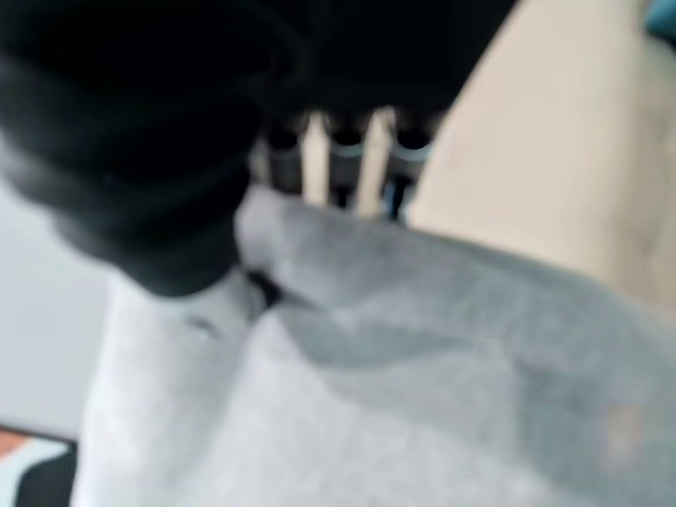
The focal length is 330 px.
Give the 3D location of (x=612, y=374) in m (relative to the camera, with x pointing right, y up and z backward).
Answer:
(0.079, -0.029, -0.091)

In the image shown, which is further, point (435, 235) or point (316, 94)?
point (435, 235)

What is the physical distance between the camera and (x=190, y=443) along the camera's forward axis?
0.10 metres

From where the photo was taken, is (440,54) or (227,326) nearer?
(440,54)

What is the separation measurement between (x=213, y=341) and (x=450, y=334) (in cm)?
6.8

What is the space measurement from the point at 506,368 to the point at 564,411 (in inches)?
0.73

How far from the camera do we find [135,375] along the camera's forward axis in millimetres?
96

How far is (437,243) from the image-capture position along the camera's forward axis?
0.10 meters

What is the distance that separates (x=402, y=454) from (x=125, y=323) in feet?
0.28

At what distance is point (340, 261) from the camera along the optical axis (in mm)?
97

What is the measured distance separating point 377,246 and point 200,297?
0.166ft

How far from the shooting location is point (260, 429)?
92 millimetres

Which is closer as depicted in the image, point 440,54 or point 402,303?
point 440,54

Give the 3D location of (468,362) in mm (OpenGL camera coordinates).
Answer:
(41, -26, -93)

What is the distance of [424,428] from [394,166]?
77mm

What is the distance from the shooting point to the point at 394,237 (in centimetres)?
9.7

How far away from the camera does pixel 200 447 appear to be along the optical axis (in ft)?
0.31

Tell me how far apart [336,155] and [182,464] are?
0.10 meters

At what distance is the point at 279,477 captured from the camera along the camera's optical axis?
3.46 inches

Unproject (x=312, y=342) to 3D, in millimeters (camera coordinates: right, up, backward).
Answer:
(-3, -21, -98)

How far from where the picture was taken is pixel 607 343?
91mm
